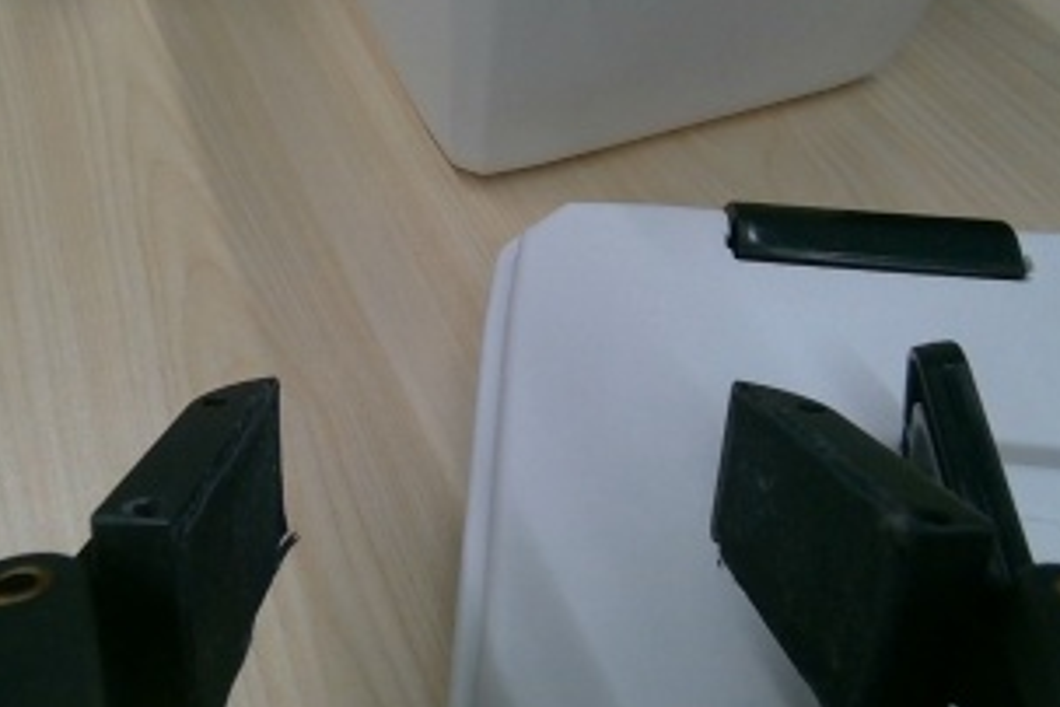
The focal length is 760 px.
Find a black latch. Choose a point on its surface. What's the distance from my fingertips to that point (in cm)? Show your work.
Where the fingertips would meet: pixel (486, 418), depth ≈ 11.2 cm
Black latch: pixel (872, 239), depth ≈ 17.8 cm
Forward = object depth - fingertip depth = 17.8 - 11.2 = 6.6 cm
Right of the fingertips ≈ 9.6 cm
Down from the fingertips ≈ -3.8 cm
Distance = √(forward² + right² + down²) = √(6.6² + 9.6² + (-3.8)²) = 12.3 cm
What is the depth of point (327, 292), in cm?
21.0
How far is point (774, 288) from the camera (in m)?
0.17
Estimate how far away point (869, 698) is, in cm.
7.2
